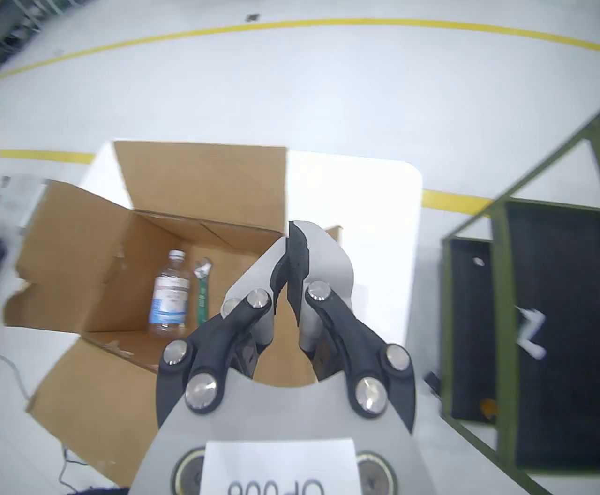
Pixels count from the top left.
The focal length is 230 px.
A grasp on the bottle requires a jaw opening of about 6.5 cm.
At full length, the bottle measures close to 17.7 cm.
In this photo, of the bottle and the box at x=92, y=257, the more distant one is the bottle.
